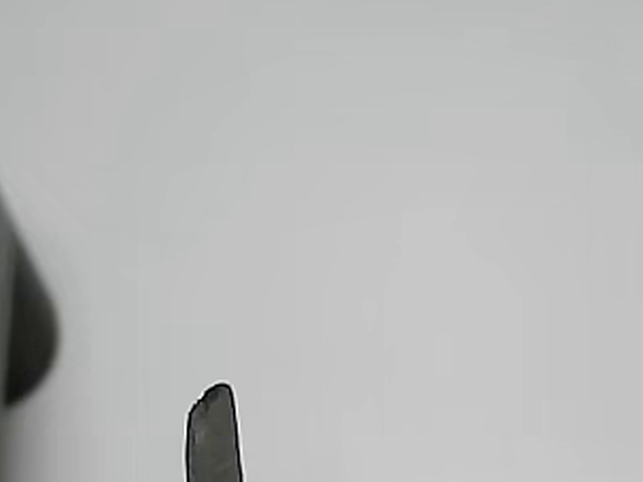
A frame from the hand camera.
Is the separation between the surface at (552, 52) and the camera under 18 cm?

No

Let me know the depth of the surface at (366, 32). Use centimeters.

39.3

Tell me if the surface at (512, 294) is beyond 18 cm from the camera.

Yes

Which of the surface at (105, 41) and the surface at (98, 472) is at the greater distance from the camera?

surface at (105, 41)

The surface at (102, 175) — depth? Use centimeters.

37.9

Find the distance between the surface at (162, 432) and the camera. Use centimeters.

34.1

